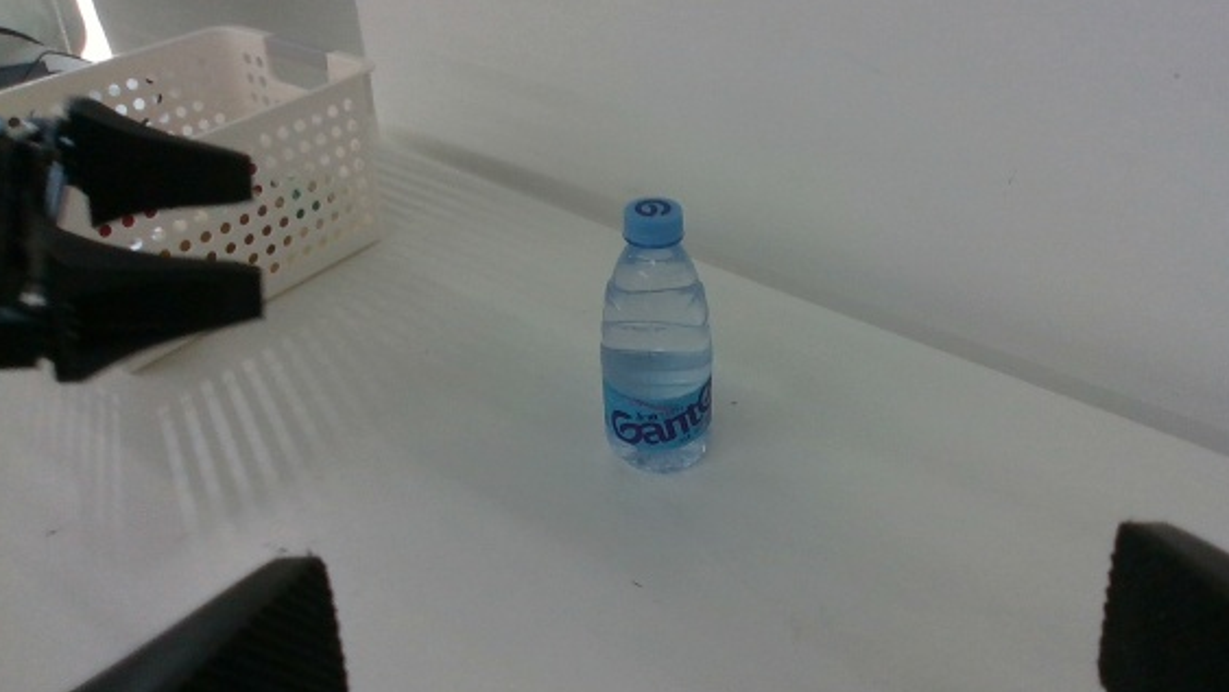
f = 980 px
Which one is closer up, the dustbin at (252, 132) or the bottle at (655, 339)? The bottle
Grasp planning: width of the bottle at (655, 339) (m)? 0.062 meters
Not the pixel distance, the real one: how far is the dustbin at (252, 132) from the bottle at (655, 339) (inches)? 13.8 inches
